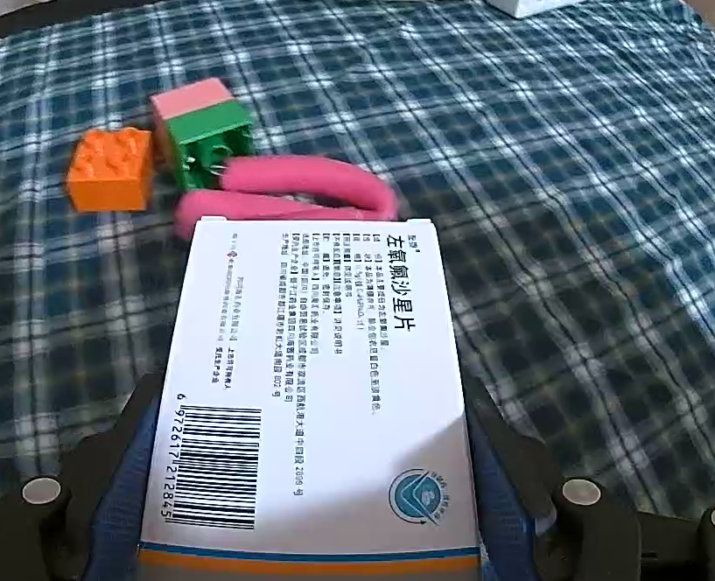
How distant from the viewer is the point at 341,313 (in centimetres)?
12.1

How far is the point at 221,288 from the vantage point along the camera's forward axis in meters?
0.12

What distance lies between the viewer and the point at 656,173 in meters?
0.26

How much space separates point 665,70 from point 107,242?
0.40m

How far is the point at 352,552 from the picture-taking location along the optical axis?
0.09 metres

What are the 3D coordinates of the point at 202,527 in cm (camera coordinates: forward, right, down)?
(9.0, -2.8, 4.4)

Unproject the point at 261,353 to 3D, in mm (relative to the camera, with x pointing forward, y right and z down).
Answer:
(113, -20, 14)

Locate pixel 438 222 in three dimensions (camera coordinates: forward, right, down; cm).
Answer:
(22.5, 3.4, -2.8)

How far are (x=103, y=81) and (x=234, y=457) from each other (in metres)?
0.24

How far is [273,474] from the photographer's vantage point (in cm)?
9.8

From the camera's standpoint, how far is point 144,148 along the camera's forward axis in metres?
0.21

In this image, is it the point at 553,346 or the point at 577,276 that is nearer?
the point at 553,346

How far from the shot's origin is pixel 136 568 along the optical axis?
0.274 ft

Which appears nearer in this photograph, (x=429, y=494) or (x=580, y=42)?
(x=429, y=494)

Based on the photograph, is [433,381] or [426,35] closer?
[433,381]

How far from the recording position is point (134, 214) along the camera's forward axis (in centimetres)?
21.0

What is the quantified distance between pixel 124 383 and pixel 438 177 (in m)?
0.16

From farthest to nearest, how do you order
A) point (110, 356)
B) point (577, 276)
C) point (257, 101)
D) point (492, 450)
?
1. point (257, 101)
2. point (577, 276)
3. point (110, 356)
4. point (492, 450)

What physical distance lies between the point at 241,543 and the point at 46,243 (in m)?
0.16

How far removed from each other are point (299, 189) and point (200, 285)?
0.10 meters

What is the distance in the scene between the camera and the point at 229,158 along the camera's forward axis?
0.689 ft

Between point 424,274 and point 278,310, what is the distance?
0.118ft

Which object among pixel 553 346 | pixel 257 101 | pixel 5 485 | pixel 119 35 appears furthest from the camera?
pixel 119 35
